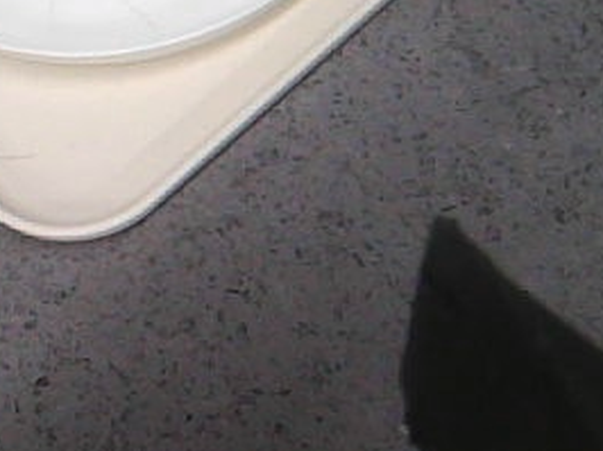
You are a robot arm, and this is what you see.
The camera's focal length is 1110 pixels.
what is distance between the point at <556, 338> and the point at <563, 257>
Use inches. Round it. 8 inches
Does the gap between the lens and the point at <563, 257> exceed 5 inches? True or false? true
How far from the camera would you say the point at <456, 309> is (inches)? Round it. 4 inches
